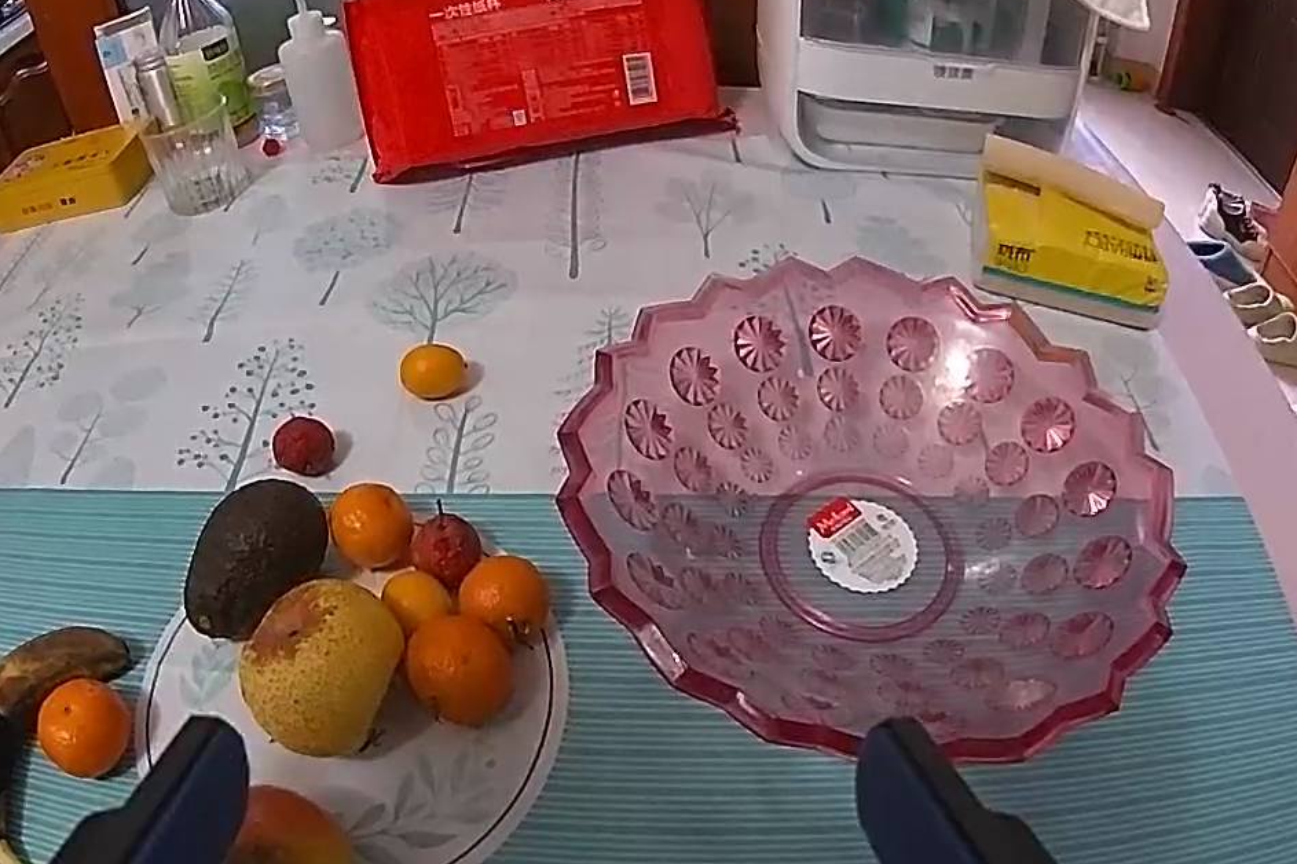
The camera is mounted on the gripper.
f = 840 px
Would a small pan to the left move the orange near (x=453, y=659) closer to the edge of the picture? no
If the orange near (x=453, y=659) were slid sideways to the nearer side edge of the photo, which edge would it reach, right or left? left
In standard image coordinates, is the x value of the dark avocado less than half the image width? yes
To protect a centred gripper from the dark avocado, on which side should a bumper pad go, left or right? left
